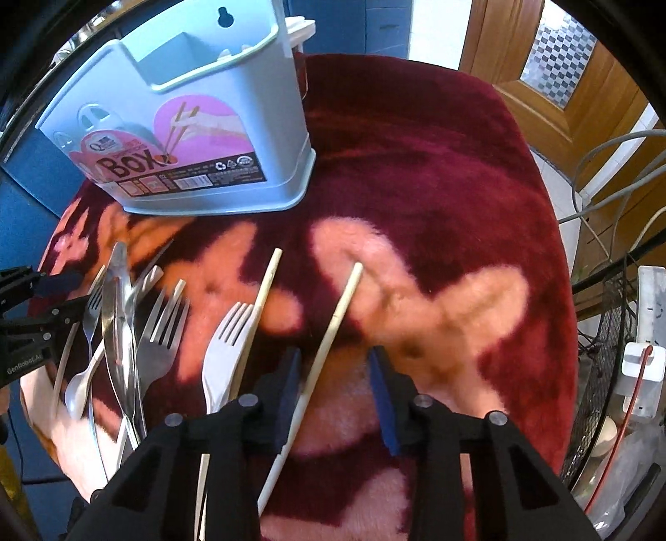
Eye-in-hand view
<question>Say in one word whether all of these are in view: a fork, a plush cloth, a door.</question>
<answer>Yes</answer>
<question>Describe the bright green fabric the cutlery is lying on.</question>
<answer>The fabric isn't green; it is dark red with an orange and pink pattern.</answer>
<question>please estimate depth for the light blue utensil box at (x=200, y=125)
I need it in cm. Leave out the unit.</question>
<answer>8.9</answer>
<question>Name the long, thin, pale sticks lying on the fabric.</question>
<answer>Chopsticks</answer>
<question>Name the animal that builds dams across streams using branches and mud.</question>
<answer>The beaver</answer>
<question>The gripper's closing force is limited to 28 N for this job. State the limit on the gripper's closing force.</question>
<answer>The gripper's closing force is limited to 28 N.</answer>
